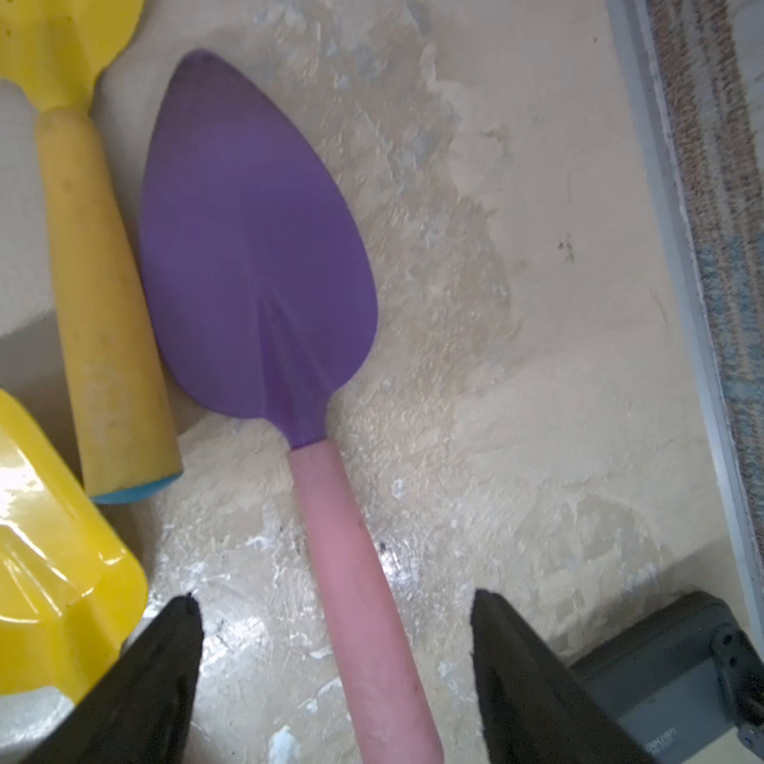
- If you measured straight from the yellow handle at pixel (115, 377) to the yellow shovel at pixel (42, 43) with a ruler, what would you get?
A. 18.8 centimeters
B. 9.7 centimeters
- B
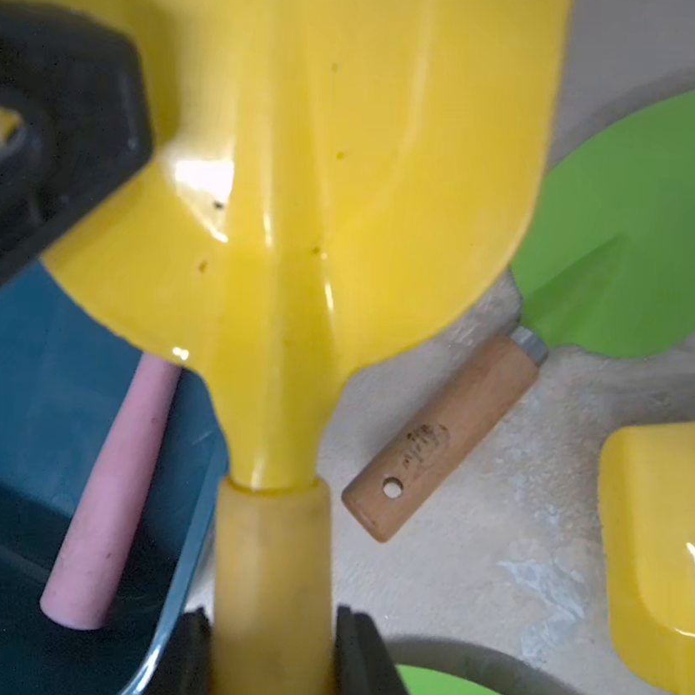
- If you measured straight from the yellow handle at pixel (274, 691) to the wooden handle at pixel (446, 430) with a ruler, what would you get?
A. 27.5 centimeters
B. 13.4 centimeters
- B
